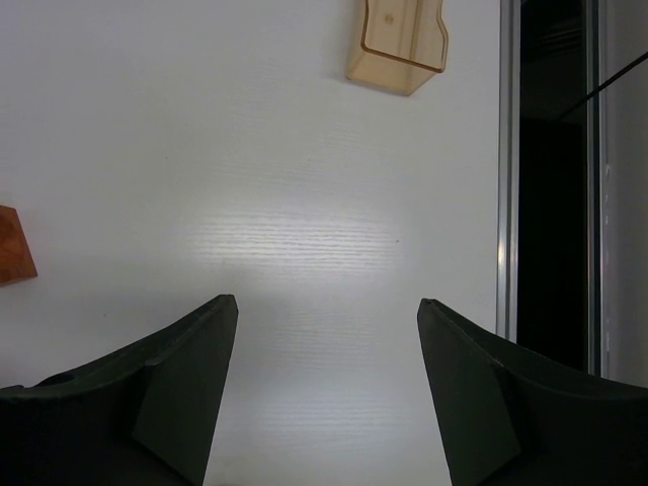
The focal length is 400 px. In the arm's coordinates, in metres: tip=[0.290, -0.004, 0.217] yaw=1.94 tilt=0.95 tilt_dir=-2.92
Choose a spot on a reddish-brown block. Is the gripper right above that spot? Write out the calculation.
Reddish-brown block: pixel (16, 263)
Where the gripper would land: (273, 289)
Gap right in the picture ≈ -0.205 m
Gap up in the picture ≈ 0.022 m
Picture right, in the arm's axes = (cos(yaw), sin(yaw)) = (cos(1.94), sin(1.94)) = (-0.361, 0.933)
Picture up, in the arm's axes = (-sin(yaw), cos(yaw)) = (-0.933, -0.361)
Move = gap right × picture right + gap up × picture up = -0.205 × (-0.361, 0.933) + 0.022 × (-0.933, -0.361) = (0.053, -0.199) m
Goal = tip + move = (0.290, -0.004) + (0.053, -0.199) = (0.343, -0.203) m
Distance to move = √(0.053² + (-0.199)²) = 0.206 m
Lined up (within 0.02 m)? 0.206 ≥ 0.02, so no
